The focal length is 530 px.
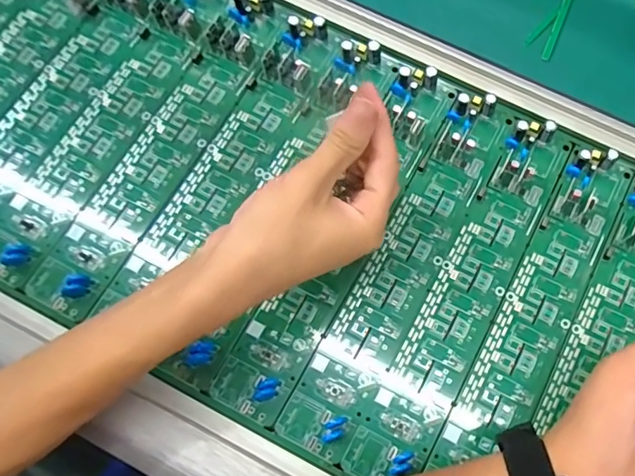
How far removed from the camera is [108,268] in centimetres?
38.6

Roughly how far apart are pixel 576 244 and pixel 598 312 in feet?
0.164

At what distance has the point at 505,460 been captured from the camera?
0.248 metres

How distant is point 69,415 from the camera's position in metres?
0.281

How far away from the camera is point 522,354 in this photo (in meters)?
0.327

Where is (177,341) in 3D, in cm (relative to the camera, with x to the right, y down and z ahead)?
(-6.7, 5.2, 27.3)

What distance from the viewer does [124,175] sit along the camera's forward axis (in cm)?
40.7

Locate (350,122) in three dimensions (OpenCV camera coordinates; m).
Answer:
(0.019, -0.061, 0.285)

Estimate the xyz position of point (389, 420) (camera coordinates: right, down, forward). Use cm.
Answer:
(4.7, 11.7, 32.6)

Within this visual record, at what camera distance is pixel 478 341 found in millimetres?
335

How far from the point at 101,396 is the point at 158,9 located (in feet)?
0.949

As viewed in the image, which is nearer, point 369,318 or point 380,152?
point 380,152

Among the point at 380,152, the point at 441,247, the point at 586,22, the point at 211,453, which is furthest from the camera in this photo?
the point at 586,22

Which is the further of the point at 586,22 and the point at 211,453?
the point at 586,22

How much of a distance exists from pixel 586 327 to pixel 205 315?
0.792 ft

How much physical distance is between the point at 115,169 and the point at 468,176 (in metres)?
0.256

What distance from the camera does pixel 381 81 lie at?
416 mm

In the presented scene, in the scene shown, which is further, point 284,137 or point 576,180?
point 284,137

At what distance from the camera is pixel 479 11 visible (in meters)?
0.420

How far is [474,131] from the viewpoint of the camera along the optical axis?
0.381 metres

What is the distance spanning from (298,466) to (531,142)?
0.897 ft

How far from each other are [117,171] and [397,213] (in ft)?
0.666

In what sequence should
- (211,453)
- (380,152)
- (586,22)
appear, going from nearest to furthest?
(380,152) < (211,453) < (586,22)
